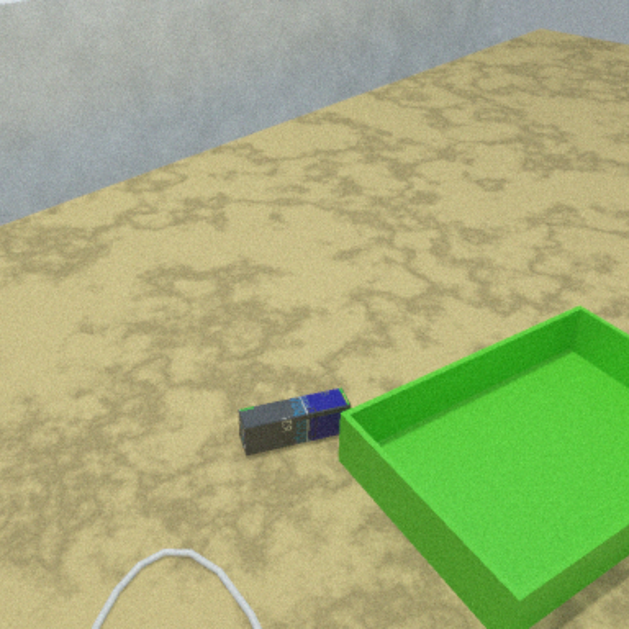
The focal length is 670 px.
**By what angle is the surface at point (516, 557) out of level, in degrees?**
0

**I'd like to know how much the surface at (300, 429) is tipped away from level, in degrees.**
90

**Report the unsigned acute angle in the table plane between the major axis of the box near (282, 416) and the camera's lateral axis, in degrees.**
18

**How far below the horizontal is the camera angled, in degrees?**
36

